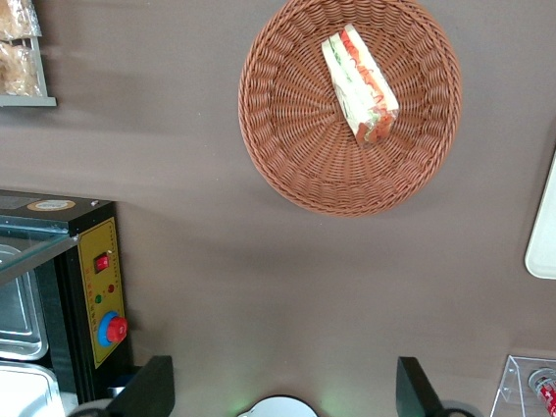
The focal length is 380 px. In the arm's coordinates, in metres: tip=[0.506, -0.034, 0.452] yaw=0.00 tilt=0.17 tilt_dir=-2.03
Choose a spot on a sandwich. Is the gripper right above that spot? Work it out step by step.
Sandwich: pixel (360, 84)
Where the gripper would land: (328, 184)
Error right in the picture: about 0.041 m
Error up in the picture: about 0.134 m
Picture right, in the arm's axes = (cos(yaw), sin(yaw)) = (cos(0.00), sin(0.00)) = (1.000, 0.000)
Picture up, in the arm's axes = (-sin(yaw), cos(yaw)) = (0.000, 1.000)
Move = error right * picture right + error up * picture up = 0.041 * (1.000, 0.000) + 0.134 * (0.000, 1.000) = (0.041, 0.134) m
New position = tip + move = (0.506, -0.034) + (0.041, 0.134) = (0.547, 0.100) m
Length of the move = sqrt(0.041^2 + 0.134^2) = 0.140 m
Lined up (within 0.02 m)? 0.140 >= 0.02, so no
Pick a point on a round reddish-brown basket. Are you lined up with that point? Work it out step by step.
Round reddish-brown basket: pixel (285, 129)
Where the gripper would land: (328, 184)
Error right in the picture: about -0.062 m
Error up in the picture: about 0.081 m
Picture right, in the arm's axes = (cos(yaw), sin(yaw)) = (cos(0.00), sin(0.00)) = (1.000, 0.000)
Picture up, in the arm's axes = (-sin(yaw), cos(yaw)) = (0.000, 1.000)
Move = error right * picture right + error up * picture up = -0.062 * (1.000, 0.000) + 0.081 * (0.000, 1.000) = (-0.062, 0.081) m
New position = tip + move = (0.506, -0.034) + (-0.062, 0.081) = (0.444, 0.047) m
Length of the move = sqrt((-0.062)^2 + 0.081^2) = 0.102 m
Lined up (within 0.02 m)? 0.102 >= 0.02, so no
